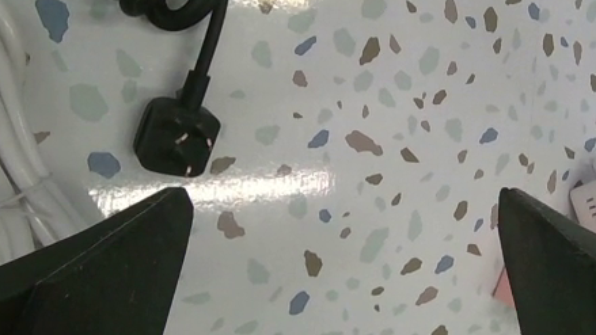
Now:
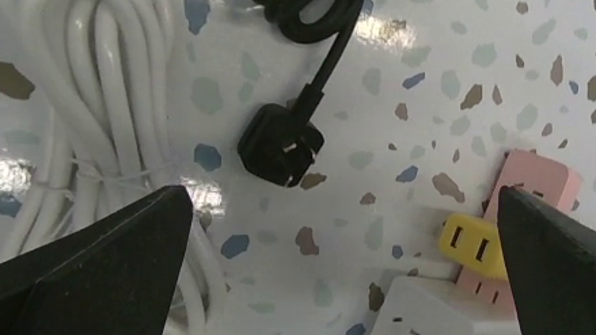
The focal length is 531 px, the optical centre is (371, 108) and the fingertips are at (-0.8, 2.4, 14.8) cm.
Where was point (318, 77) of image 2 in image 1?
[200, 62]
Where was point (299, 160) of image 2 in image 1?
[197, 149]
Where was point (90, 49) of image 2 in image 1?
out of view
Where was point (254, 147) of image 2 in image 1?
[147, 144]
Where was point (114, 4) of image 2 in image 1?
out of view
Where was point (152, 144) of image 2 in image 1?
[20, 166]
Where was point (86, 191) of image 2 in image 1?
out of view
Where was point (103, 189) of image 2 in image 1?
out of view
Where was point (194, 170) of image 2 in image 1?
[92, 179]
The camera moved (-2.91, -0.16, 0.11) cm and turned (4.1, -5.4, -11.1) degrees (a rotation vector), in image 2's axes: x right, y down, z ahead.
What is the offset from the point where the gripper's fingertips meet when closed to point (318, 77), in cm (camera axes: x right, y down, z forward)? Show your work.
Same point in image 1: (200, 62)
Lens distortion: small
Corrected for the turn = (200, 62) rotated by (-4.1, 5.4, 11.1) degrees = (262, 74)
Parallax in x = 262 − 318 = -56 px
Pixels from centre = 262 − 371 = -109 px
Depth = (focal length × move right − pixels from centre × move ahead) / parallax = (531 × (-2.91) − (-109) × 0.11) / (-56) = (-1545.21 − (-11.99)) / (-56) = -1533.22 / (-56) = 27.4 cm
Right of the camera = (x − centre x) × depth / focal length = (318 − 371) × 27.4 / 531 = -2.7 cm
Down from the camera = (y − centre y) × depth / focal length = (77 − 108) × 27.4 / 531 = -1.6 cm
From the fingertips = (right, down, depth) − fingertips = (-2.7, -1.6, 27.4) − (-0.8, 2.4, 14.8) = (-1.9, -4.0, 12.6) cm
Between the fingers? no
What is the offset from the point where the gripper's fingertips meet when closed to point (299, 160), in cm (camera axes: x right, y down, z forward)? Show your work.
Same point in image 1: (197, 149)
Lens distortion: small
Corrected for the turn = (197, 149) rotated by (-4.1, 5.4, 11.1) degrees = (242, 157)
Parallax in x = 242 − 299 = -57 px
Pixels from centre = 242 − 371 = -129 px
Depth = (focal length × move right − pixels from centre × move ahead) / parallax = (531 × (-2.91) − (-129) × 0.11) / (-57) = (-1545.21 − (-14.19)) / (-57) = -1531.02 / (-57) = 26.9 cm
Right of the camera = (x − centre x) × depth / focal length = (299 − 371) × 26.9 / 531 = -3.6 cm
Down from the camera = (y − centre y) × depth / focal length = (160 − 108) × 26.9 / 531 = 2.6 cm
From the fingertips = (right, down, depth) − fingertips = (-3.6, 2.6, 26.9) − (-0.8, 2.4, 14.8) = (-2.8, 0.2, 12.1) cm
Between the fingers? no
